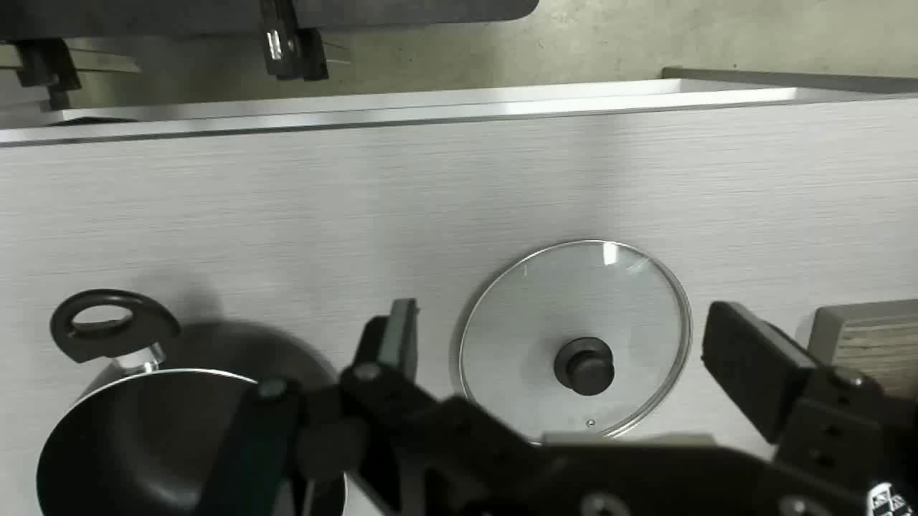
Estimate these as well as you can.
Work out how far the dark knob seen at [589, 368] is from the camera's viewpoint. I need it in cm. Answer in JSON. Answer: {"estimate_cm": 50.4}
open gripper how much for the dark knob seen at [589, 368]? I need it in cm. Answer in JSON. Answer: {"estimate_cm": 5.7}
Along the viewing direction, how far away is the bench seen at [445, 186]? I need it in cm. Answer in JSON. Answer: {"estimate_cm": 48.1}
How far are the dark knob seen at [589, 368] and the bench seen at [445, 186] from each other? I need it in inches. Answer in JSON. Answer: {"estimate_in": 8.7}
